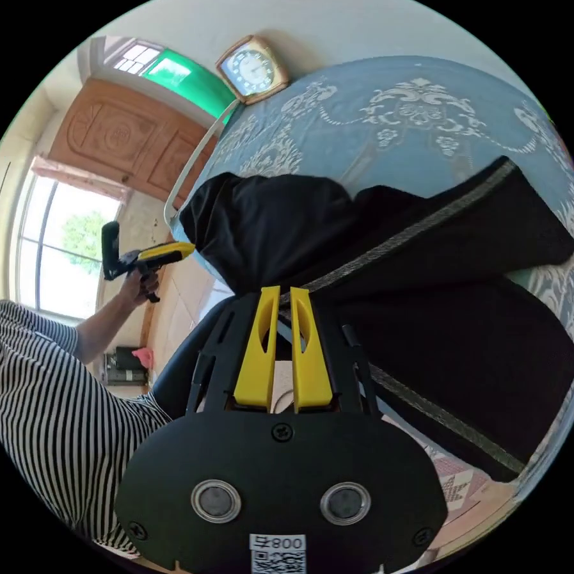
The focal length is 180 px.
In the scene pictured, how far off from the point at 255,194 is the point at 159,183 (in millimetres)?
1839

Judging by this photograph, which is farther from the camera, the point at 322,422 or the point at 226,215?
the point at 226,215

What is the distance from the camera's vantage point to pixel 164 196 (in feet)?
4.96

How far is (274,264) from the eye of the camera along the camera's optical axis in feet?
0.88

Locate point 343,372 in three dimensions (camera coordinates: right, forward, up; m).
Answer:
(0.024, 0.067, -0.035)

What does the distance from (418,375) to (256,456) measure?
177 millimetres

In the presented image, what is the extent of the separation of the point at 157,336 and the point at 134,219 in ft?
5.95

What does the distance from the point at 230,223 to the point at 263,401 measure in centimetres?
37.9

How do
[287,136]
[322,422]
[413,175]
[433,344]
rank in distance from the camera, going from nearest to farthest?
[322,422] < [433,344] < [413,175] < [287,136]

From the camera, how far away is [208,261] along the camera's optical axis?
1.303ft

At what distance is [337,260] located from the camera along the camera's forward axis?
21.0cm

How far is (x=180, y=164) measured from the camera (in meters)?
1.36

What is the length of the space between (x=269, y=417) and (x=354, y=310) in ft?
0.55

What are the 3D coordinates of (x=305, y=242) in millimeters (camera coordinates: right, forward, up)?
(26, 244, 61)

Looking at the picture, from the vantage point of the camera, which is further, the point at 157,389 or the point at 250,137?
the point at 250,137

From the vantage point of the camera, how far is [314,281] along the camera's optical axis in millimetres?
221

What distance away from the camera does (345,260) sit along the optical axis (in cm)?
20.4

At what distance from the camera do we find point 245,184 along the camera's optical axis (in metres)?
0.39

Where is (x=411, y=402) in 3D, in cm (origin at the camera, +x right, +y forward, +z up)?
(12.6, 13.1, -11.2)

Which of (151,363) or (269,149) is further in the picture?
(151,363)

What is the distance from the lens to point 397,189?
0.20m

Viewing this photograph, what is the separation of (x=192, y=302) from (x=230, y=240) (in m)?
1.51

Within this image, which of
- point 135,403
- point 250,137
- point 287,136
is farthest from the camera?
point 250,137
